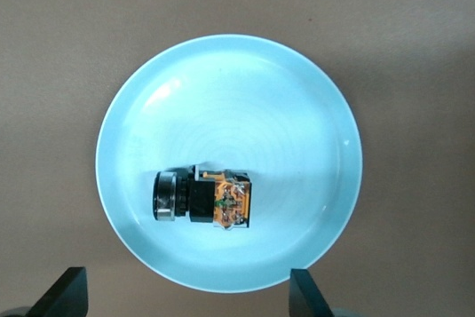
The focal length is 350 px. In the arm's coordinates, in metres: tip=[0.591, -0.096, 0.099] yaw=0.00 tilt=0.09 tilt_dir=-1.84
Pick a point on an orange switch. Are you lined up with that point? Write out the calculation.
Orange switch: at (205, 198)
Spot straight below the gripper: (197, 226)
Error right in the image ≈ 0.006 m
Error up in the image ≈ 0.022 m
Image right, in the arm's axes = (cos(yaw), sin(yaw)) = (cos(0.00), sin(0.00)) = (1.000, 0.000)
Image up, in the arm's axes = (-sin(yaw), cos(yaw)) = (0.000, 1.000)
Move = error right × image right + error up × image up = 0.006 × (1.000, 0.000) + 0.022 × (0.000, 1.000) = (0.006, 0.022) m
Target = tip + move = (0.591, -0.096) + (0.006, 0.022) = (0.597, -0.074) m
Length of the move = √(0.006² + 0.022²) = 0.023 m
Lined up (within 0.02 m)? 0.023 ≥ 0.02, so no
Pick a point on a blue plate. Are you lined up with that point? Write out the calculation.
Blue plate: at (137, 154)
Spot straight below the gripper: (197, 226)
Error right in the image ≈ -0.046 m
Error up in the image ≈ 0.048 m
Image right, in the arm's axes = (cos(yaw), sin(yaw)) = (cos(0.00), sin(0.00)) = (1.000, 0.000)
Image up, in the arm's axes = (-sin(yaw), cos(yaw)) = (0.000, 1.000)
Move = error right × image right + error up × image up = -0.046 × (1.000, 0.000) + 0.048 × (0.000, 1.000) = (-0.046, 0.048) m
Target = tip + move = (0.591, -0.096) + (-0.046, 0.048) = (0.545, -0.048) m
Length of the move = √((-0.046)² + 0.048²) = 0.066 m
Lined up (within 0.02 m)? 0.066 ≥ 0.02, so no
